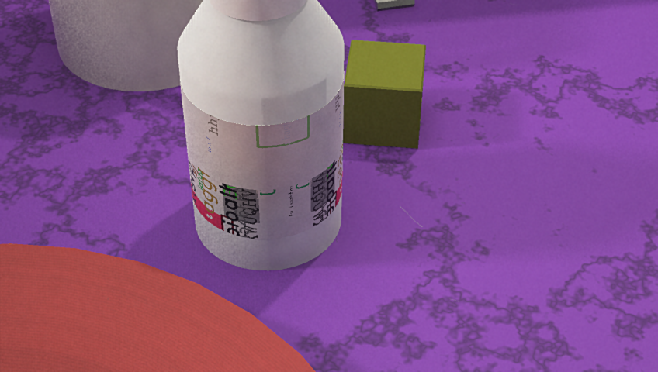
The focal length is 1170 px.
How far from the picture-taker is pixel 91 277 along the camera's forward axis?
1.178 ft

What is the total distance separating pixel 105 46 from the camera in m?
0.44

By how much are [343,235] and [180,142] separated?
0.08 m

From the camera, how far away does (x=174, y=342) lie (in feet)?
1.13

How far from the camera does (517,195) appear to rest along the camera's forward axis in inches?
16.35

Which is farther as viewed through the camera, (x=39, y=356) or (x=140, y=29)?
(x=140, y=29)

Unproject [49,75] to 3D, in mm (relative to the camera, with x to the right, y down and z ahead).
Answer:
(-111, -44, 465)

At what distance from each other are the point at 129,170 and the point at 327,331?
0.10 meters

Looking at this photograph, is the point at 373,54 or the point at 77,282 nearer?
the point at 77,282

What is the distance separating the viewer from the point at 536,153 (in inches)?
17.00

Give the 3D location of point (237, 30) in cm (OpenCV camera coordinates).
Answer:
(-2.6, -4.4, 33.5)

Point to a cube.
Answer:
[383,94]

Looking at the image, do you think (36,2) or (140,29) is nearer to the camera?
(140,29)

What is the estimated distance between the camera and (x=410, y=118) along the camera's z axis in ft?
1.39

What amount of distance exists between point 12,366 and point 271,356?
7.9 centimetres

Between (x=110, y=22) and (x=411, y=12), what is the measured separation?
13.2 cm

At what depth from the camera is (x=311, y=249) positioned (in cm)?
38.9

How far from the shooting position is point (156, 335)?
1.141ft
